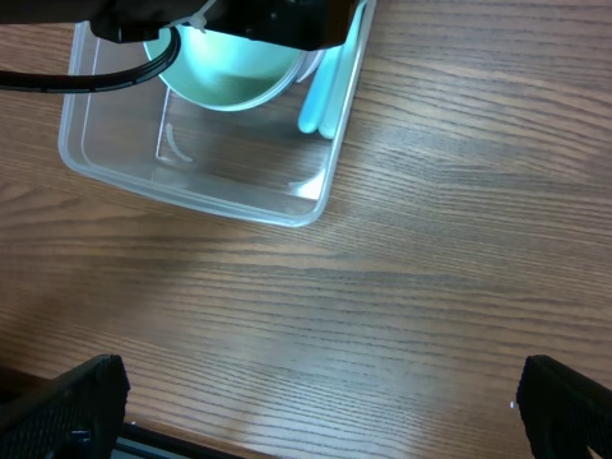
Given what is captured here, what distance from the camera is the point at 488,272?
32.6cm

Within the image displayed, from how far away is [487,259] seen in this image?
1.066 ft

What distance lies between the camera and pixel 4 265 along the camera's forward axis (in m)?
0.410

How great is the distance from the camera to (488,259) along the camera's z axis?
32.5 centimetres

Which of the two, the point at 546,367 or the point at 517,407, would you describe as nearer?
the point at 546,367

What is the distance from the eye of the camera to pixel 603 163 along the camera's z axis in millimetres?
303

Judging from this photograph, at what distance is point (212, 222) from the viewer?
1.201 ft

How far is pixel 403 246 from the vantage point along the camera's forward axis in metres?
0.337

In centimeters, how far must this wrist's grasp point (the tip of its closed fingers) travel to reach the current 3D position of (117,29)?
11.7

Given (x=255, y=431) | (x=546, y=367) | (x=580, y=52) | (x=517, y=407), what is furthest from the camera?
(x=255, y=431)

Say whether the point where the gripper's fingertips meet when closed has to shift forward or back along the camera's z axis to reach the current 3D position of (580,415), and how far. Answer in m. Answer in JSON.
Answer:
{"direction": "back", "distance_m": 0.023}

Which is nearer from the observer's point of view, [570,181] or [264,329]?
[570,181]

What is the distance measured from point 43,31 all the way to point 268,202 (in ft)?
0.863

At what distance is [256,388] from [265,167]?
196mm

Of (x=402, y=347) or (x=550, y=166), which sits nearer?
(x=550, y=166)

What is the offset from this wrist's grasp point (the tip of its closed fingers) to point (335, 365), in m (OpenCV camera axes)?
(0.024, 0.082, 0.261)

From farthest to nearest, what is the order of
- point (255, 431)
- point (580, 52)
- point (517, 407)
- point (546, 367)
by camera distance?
point (255, 431) → point (517, 407) → point (580, 52) → point (546, 367)

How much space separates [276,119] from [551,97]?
0.707 ft

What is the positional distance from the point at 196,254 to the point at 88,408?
0.967ft

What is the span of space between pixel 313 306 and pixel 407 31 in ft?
0.777

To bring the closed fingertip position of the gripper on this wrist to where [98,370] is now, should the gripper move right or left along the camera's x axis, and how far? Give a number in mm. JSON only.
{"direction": "left", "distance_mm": 45}

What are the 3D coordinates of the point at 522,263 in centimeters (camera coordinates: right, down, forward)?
(17.0, 2.7, 32.0)

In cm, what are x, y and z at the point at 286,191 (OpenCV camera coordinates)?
(-1.6, -3.2, 35.2)

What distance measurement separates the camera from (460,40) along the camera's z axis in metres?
0.315

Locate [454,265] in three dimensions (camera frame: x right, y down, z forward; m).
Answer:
(0.120, 0.029, 0.330)

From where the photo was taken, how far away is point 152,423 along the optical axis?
395mm

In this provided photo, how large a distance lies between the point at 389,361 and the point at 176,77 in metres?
0.285
